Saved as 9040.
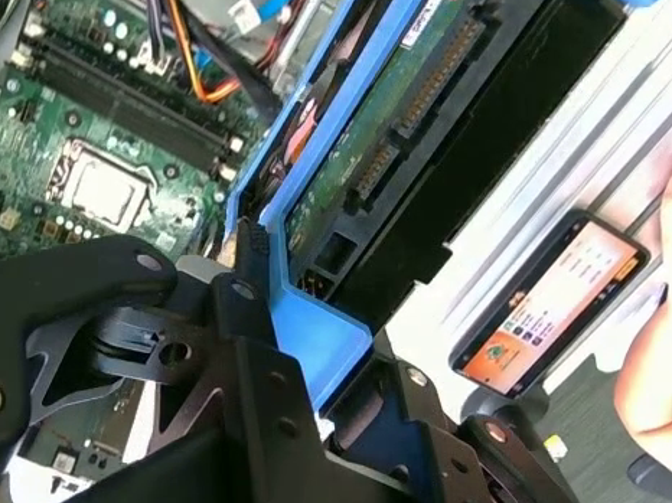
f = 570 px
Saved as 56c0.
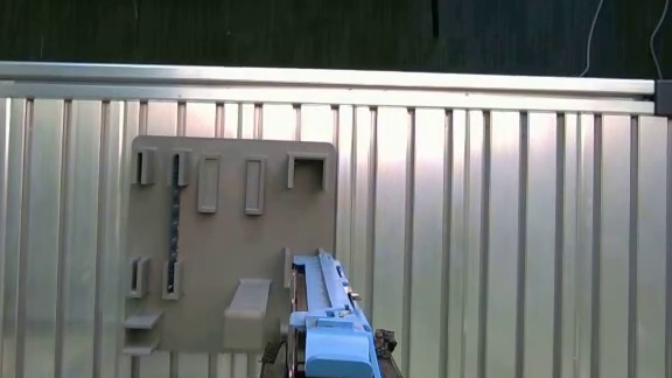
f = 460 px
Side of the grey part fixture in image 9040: right.
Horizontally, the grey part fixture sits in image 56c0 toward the left.
